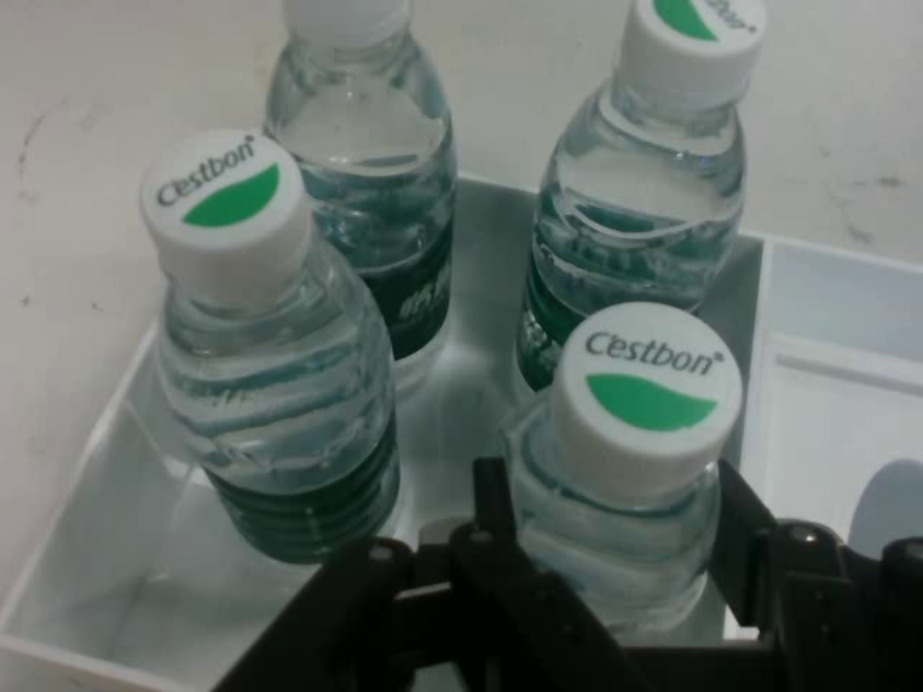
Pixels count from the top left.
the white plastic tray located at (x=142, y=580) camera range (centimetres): 31.5
